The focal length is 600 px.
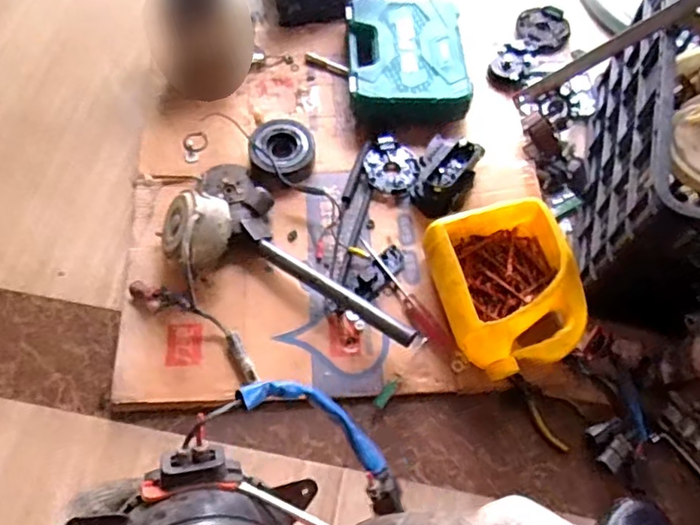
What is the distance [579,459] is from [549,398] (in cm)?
8.6

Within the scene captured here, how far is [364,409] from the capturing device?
0.795 metres

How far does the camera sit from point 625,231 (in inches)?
28.72

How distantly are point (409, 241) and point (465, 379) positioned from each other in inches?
8.82

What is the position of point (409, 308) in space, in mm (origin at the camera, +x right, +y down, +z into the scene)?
(85, 66, 852)

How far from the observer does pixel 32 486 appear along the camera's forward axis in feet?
2.458

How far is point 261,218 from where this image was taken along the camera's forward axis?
877 mm

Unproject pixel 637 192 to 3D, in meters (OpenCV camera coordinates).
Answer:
(0.353, -0.085, 0.738)

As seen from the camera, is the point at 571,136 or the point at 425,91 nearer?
the point at 425,91

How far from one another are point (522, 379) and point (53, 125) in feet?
2.855

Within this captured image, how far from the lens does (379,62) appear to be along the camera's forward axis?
0.999 meters

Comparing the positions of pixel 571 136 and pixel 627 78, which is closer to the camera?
pixel 627 78

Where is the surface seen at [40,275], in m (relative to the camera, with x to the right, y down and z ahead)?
(-0.464, 0.020, 0.889)

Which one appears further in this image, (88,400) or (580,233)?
(580,233)

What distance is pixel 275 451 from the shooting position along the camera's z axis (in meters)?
0.772

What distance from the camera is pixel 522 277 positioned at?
855 millimetres

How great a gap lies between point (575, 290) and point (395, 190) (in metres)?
0.311

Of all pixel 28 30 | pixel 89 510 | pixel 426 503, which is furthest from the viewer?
pixel 28 30

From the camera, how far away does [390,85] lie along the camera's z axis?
971mm

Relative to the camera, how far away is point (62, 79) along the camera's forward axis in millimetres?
1082

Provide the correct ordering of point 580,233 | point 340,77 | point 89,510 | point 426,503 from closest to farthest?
point 89,510
point 426,503
point 580,233
point 340,77

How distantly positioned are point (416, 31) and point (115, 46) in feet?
1.836

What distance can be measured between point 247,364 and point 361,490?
0.716 feet
